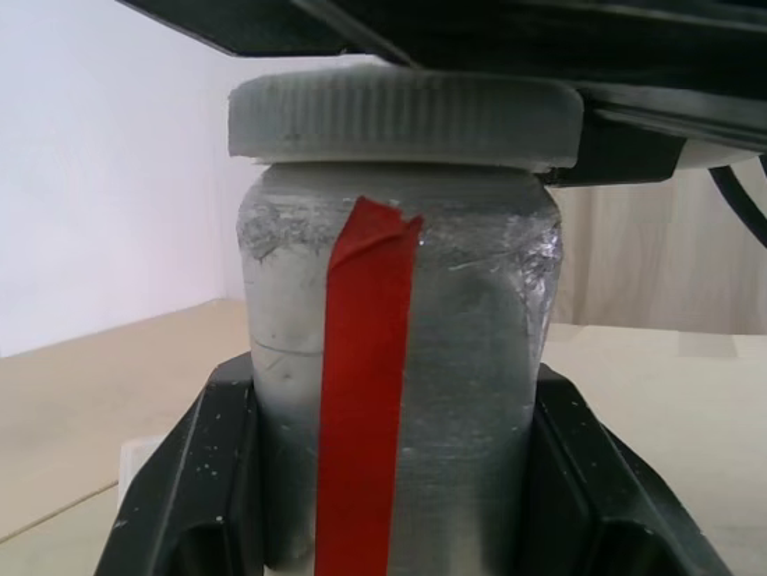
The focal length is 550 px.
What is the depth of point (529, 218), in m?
0.062
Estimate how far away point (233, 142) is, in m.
0.067
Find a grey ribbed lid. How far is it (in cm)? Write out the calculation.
Location: (363, 112)
Edges: (229, 110), (580, 122)
Span in the image = sqrt((580 - 229)^2 + (122 - 110)^2) = 351 px
Physical span ≈ 4.2 cm
Distance = focal length * physical span / span in the image = 550 * 4.2 / 351 = 6.6 cm
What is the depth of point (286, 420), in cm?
7.0
